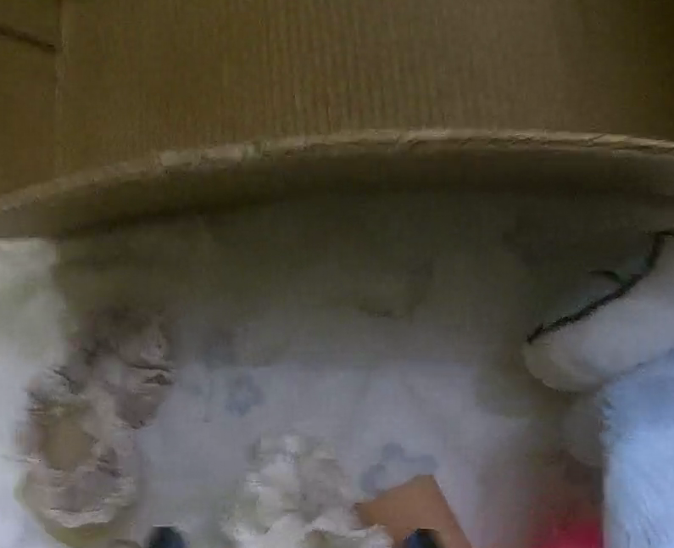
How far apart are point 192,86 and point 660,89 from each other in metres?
0.175

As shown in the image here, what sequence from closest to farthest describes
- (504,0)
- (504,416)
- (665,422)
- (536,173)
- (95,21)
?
1. (665,422)
2. (536,173)
3. (504,416)
4. (504,0)
5. (95,21)

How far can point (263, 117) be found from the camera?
0.187 m

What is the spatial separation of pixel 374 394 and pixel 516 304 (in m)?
0.053

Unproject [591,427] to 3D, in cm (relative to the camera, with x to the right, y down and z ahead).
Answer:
(6.3, 3.4, 11.3)

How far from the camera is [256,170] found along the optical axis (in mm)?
103

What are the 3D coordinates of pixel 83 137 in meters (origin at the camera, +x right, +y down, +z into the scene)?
(-0.109, -0.066, 0.209)

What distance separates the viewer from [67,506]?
135mm

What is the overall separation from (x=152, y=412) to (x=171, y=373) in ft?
0.050

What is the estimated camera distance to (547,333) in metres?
0.123

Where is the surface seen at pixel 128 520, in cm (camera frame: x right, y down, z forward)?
(-7.2, 8.2, 15.3)

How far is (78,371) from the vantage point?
0.530 ft

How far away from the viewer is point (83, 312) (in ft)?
0.608

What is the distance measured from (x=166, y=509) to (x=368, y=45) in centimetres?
17.7

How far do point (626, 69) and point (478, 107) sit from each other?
60mm

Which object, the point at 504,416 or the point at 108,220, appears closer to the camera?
the point at 504,416

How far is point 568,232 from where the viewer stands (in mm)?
159

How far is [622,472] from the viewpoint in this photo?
89 mm

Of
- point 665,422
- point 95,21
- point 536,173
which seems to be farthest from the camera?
point 95,21

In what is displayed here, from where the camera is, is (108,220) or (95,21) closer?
(108,220)

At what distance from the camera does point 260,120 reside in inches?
7.38

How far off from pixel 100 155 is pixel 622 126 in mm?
203

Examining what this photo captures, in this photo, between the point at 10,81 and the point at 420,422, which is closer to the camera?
the point at 420,422
